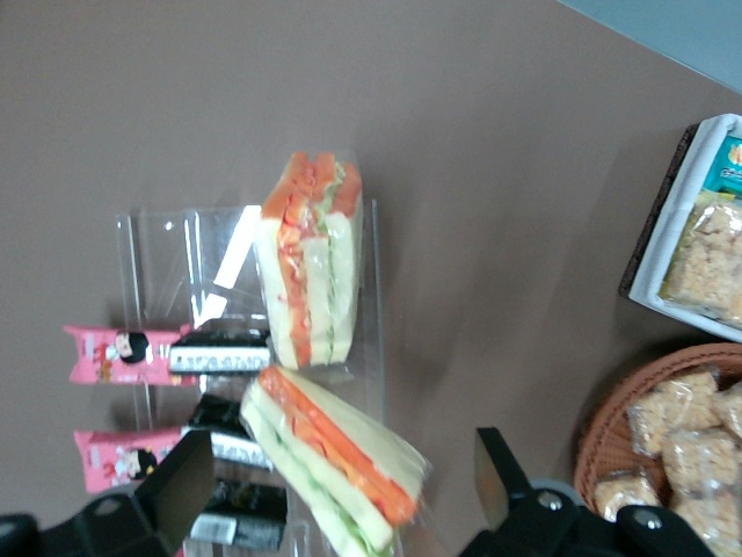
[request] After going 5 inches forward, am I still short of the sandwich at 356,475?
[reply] no
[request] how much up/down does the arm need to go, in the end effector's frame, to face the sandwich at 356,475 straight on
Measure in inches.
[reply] Shift 2.9 inches down to line up.
